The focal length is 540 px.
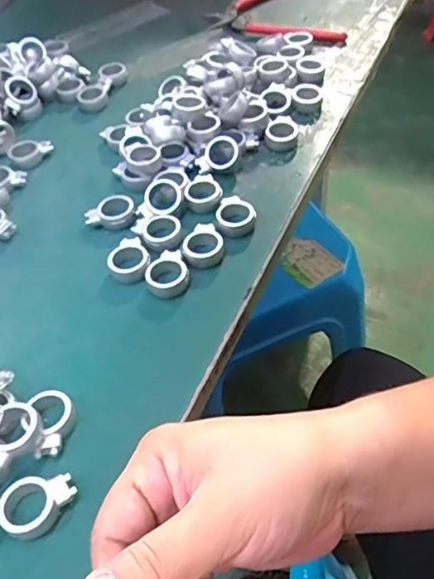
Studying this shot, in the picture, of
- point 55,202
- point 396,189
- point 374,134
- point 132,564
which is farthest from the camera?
point 374,134

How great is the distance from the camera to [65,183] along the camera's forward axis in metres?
0.414

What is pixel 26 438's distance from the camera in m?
0.257

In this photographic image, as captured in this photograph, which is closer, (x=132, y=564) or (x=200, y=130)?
(x=132, y=564)

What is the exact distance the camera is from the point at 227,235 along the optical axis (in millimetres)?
354

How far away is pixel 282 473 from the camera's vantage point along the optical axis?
189 mm

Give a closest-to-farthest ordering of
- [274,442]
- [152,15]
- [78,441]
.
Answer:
1. [274,442]
2. [78,441]
3. [152,15]

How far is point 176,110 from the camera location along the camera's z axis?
1.333ft

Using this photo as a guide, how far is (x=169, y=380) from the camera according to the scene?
11.56 inches

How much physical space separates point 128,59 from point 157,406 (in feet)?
1.239

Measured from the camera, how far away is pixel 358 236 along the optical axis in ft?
4.257

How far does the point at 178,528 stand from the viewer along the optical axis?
0.585ft

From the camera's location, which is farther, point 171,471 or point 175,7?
point 175,7

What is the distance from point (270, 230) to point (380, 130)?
1350mm

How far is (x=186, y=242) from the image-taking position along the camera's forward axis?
13.59 inches

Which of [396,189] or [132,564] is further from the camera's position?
[396,189]

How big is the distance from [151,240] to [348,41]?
30.5 centimetres

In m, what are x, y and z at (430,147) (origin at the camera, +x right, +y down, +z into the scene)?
(0.616, -0.411, 1.542)

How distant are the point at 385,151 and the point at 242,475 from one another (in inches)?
58.19

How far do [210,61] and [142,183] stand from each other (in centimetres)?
14.7

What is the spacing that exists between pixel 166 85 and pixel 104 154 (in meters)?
0.081

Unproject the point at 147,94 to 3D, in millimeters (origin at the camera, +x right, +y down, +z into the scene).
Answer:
(-61, -171, 483)

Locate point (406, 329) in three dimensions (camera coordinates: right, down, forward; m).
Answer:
(0.416, 0.088, 1.166)
